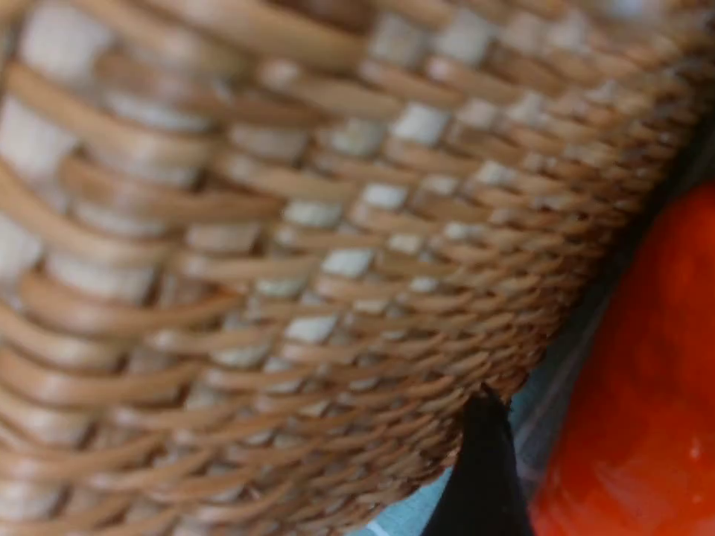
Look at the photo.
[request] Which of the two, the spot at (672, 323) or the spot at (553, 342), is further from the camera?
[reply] the spot at (553, 342)
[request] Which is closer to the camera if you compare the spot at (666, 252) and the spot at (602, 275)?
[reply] the spot at (666, 252)
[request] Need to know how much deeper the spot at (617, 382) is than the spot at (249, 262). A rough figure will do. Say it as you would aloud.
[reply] thirty-three millimetres
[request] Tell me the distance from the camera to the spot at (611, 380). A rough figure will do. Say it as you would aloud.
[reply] ninety-nine millimetres
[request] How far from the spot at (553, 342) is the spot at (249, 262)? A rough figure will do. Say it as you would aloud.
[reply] eighty-eight millimetres
